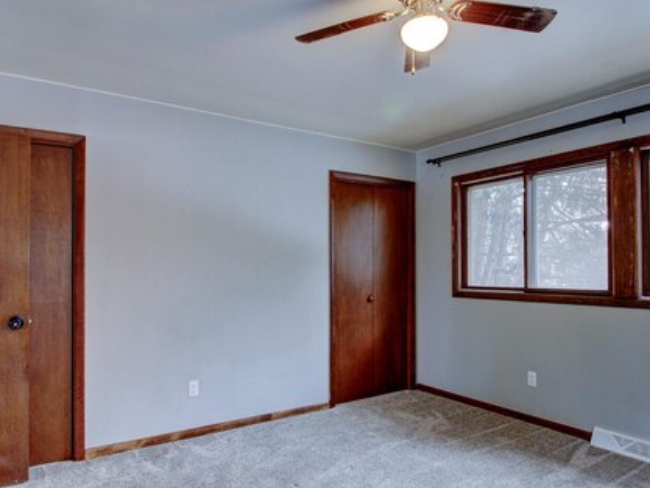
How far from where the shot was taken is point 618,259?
3.14 metres

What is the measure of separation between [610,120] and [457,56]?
4.49ft

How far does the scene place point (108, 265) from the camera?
3195mm

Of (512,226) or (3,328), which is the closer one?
(3,328)

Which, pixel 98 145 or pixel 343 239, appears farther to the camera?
pixel 343 239

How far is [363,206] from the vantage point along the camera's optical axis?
4521mm

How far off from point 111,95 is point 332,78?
1518 millimetres

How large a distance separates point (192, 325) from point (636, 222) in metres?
3.16

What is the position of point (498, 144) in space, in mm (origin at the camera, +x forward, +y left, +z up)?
(3892, -1434, 819)

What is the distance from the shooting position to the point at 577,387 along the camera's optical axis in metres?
3.33

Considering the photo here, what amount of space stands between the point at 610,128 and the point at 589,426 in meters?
2.10

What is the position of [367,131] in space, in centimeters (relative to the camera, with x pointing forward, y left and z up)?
(413, -37, 97)

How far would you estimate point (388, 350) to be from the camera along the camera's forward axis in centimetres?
461

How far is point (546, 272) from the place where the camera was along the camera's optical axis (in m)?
3.66

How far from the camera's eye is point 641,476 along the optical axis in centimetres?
265

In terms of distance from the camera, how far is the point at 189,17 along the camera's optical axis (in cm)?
229

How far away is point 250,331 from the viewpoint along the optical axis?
12.3 ft

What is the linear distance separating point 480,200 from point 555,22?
2106 mm

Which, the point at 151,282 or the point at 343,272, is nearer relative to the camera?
the point at 151,282

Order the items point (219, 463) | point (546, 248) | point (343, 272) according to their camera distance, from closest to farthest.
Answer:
point (219, 463) < point (546, 248) < point (343, 272)

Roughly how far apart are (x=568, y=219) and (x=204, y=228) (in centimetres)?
275

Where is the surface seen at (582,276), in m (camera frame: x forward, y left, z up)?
(3.41, -1.90, -0.24)

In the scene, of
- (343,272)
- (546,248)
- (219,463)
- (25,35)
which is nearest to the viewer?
(25,35)
